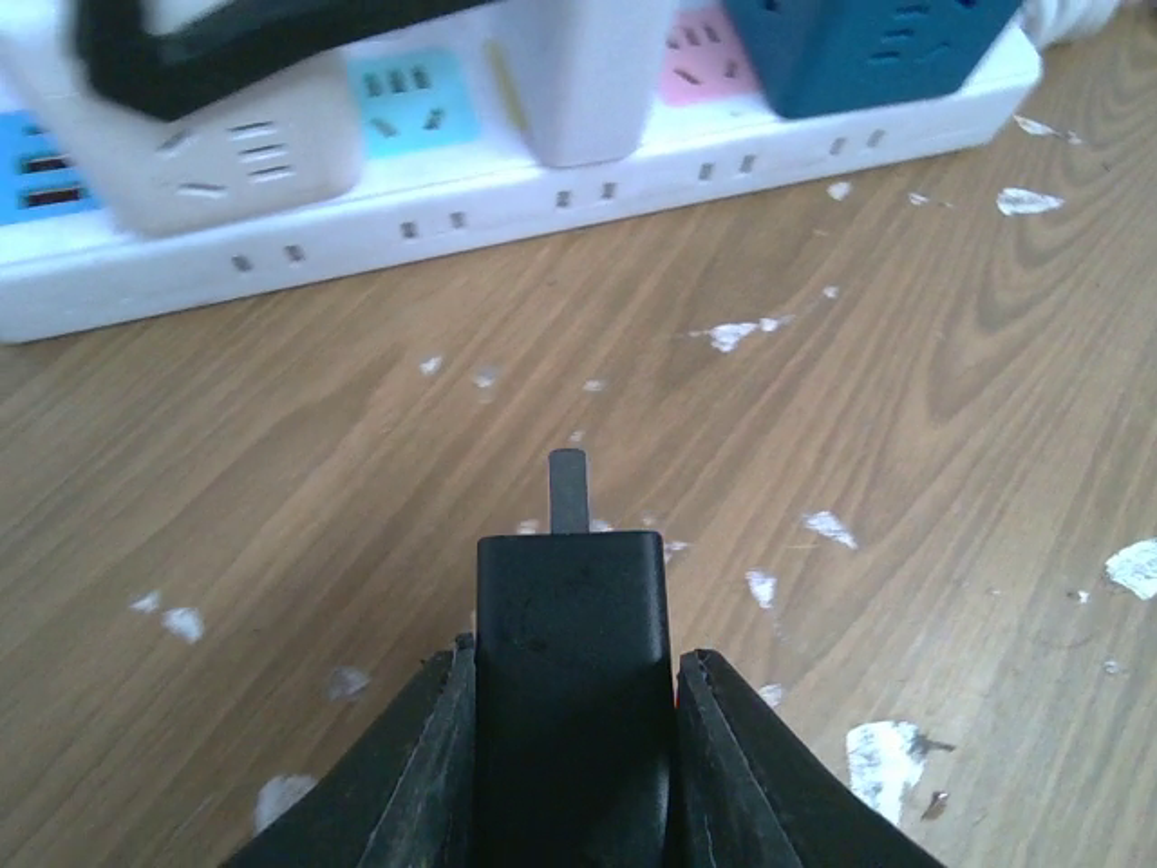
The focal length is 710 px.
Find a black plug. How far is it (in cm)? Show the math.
Pixel: (575, 695)
Edge pixels: (476, 658), (669, 660)
Apparent size = √((669 - 476)² + (660 - 658)²) = 193 px
True size ≈ 2.5 cm
Distance = focal length · true size / apparent size = 710 · 2.5 / 193 = 9.2 cm
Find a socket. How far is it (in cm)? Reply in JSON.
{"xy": [416, 107], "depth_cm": 18.0}
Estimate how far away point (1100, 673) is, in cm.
17.4
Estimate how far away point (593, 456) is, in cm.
18.3
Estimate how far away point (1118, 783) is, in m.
0.165
